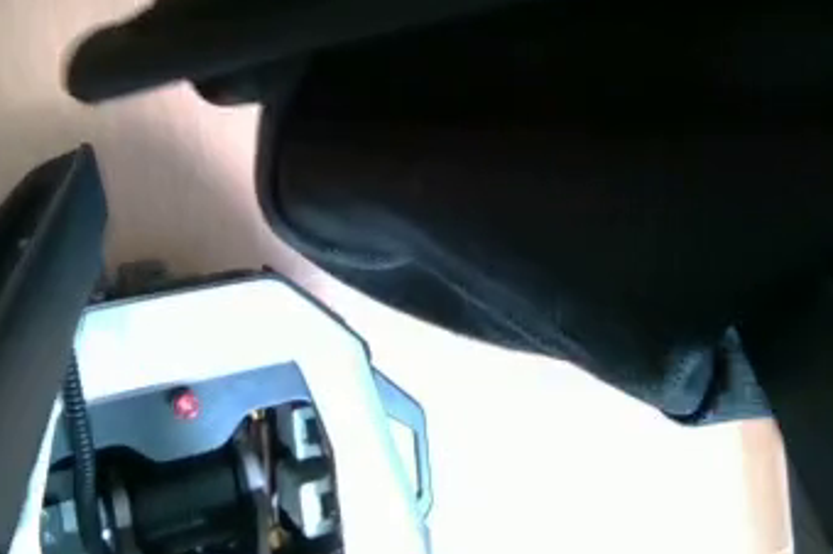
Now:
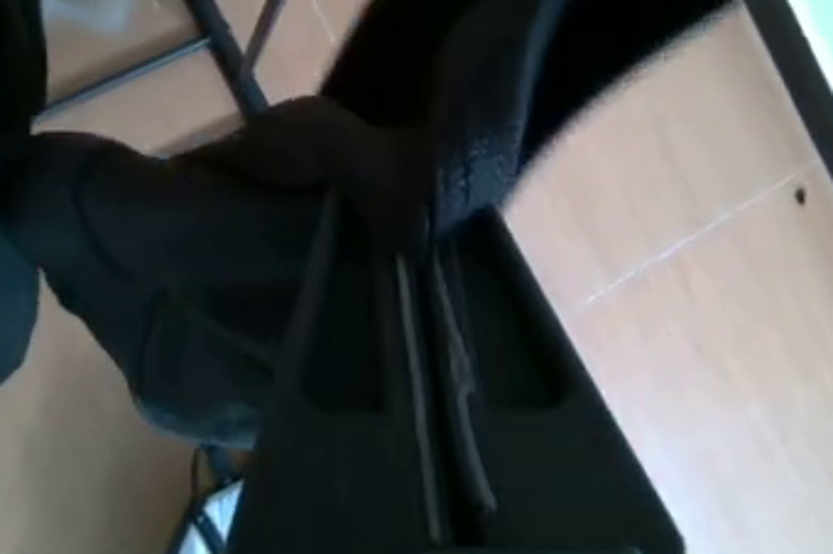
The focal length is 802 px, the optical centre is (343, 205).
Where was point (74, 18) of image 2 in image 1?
out of view
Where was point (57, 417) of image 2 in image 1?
out of view
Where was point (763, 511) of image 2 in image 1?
[605, 479]
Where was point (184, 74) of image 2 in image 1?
out of view
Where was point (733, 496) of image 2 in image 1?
[583, 458]
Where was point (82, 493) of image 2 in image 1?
out of view
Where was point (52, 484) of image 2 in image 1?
out of view
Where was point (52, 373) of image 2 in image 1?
out of view
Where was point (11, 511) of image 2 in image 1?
out of view
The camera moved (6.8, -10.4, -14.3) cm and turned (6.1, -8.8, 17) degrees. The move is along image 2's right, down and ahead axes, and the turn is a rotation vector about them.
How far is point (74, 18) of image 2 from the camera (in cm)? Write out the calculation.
Same point in image 1: out of view, so can't triangulate
Depth: about 126.9 cm
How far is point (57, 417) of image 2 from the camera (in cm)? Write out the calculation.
Same point in image 1: out of view, so can't triangulate
Depth: about 118.8 cm
